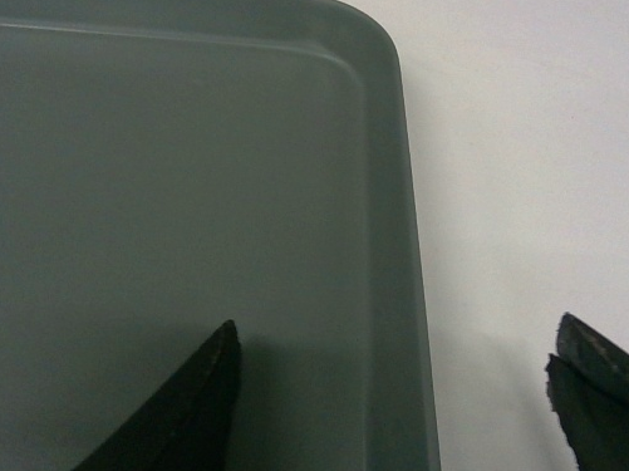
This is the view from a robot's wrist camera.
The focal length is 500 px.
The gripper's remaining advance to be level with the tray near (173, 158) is 50 mm.
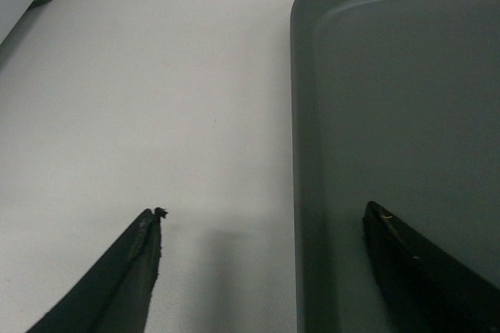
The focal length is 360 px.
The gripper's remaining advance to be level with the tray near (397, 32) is 80 mm.
